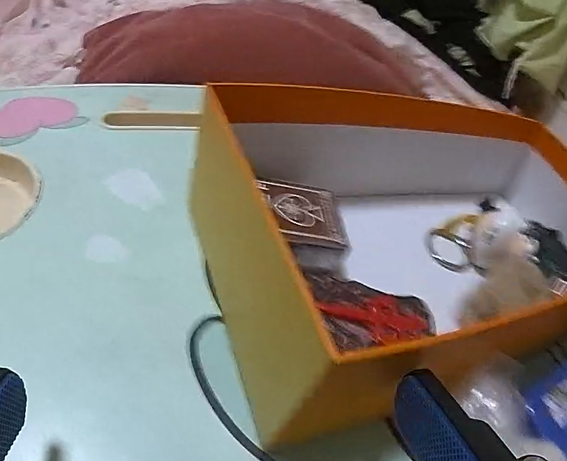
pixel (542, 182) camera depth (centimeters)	28.2
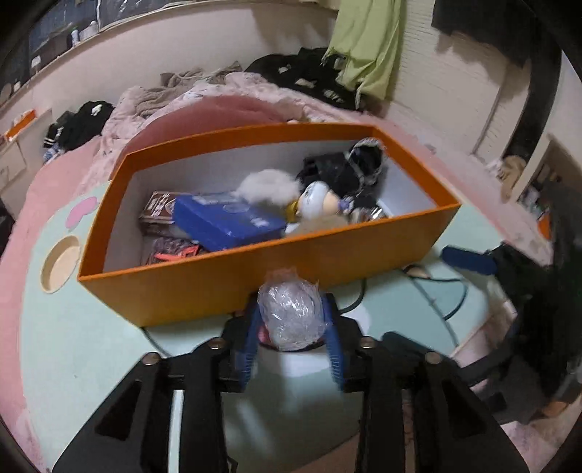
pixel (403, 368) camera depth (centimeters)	6.6
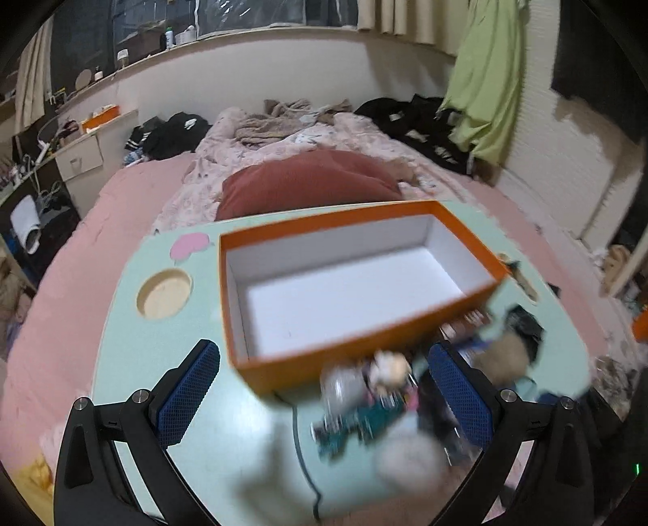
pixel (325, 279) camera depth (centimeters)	28.7
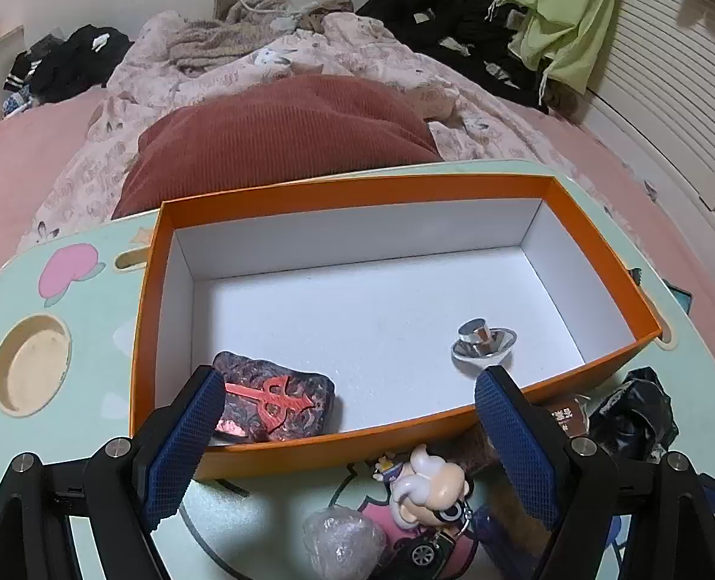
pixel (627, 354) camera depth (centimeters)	15.8
